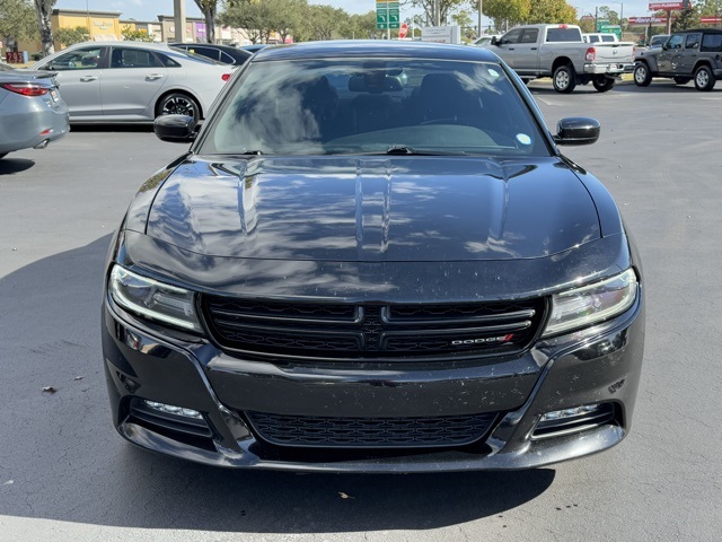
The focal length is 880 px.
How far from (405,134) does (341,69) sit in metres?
0.64

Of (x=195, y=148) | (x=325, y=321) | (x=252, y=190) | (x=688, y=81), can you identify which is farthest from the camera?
(x=688, y=81)

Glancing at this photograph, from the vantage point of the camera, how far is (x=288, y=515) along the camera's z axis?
9.93ft

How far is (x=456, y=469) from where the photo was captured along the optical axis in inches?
109

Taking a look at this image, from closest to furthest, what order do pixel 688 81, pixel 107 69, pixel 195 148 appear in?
pixel 195 148, pixel 107 69, pixel 688 81

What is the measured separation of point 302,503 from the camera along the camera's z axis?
10.2ft

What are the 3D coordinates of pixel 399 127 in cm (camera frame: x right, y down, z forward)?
(19, -71, 432)

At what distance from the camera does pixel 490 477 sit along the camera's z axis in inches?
130

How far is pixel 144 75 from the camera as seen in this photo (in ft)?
50.2

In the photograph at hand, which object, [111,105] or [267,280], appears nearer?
[267,280]

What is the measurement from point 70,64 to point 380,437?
14.2 metres

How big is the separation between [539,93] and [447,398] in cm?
2682

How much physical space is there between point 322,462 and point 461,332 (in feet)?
1.99

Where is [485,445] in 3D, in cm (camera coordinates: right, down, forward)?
(40, 56, 280)

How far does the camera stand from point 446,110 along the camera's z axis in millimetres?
4391

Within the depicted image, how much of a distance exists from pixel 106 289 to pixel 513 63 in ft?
93.5

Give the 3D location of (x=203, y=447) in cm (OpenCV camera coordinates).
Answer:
(-52, 58, 287)

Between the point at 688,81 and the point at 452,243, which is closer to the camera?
the point at 452,243

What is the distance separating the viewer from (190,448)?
2.88 metres

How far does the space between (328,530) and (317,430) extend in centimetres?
39

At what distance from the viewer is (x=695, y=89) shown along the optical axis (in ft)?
94.4

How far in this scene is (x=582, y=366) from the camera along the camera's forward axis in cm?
281

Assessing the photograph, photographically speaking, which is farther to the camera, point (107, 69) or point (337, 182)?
point (107, 69)
